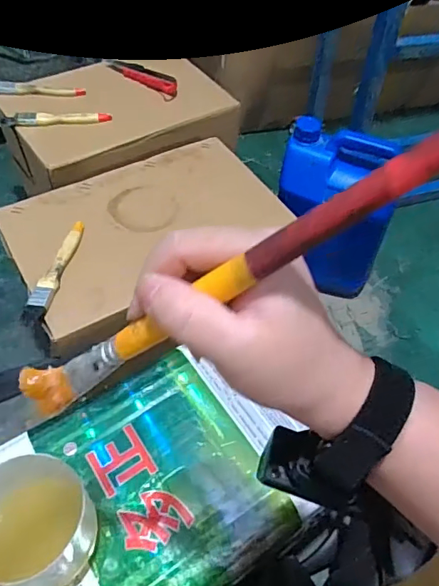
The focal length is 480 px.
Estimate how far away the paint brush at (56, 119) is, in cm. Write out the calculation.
Edges: (2, 119), (112, 119)
Physical size parallel to the image plane ≈ 17.9 cm
Apparent size = 112 - 2 = 110 px
Distance = focal length · physical size / apparent size = 480 · 17.9 / 110 = 78.1 cm
